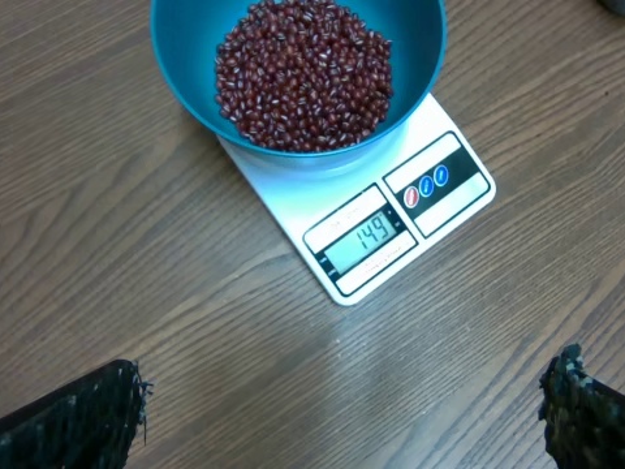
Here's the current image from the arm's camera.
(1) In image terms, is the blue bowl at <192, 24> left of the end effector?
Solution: yep
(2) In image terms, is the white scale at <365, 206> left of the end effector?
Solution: nope
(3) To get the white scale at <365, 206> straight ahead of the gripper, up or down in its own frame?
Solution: The gripper should go down.
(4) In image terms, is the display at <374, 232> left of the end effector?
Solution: nope
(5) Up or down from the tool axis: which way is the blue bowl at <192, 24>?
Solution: The gripper should go up.
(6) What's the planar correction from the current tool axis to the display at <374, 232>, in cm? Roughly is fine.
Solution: You'd move 2 cm to the right and 6 cm down.
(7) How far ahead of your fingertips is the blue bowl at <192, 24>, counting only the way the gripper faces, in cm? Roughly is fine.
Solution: 22 cm in the pointing direction.
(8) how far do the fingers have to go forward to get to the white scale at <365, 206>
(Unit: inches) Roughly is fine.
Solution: The white scale at <365, 206> is 8 in ahead.
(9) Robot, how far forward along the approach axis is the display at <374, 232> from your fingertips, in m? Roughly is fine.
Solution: I'd say 0.21 m.
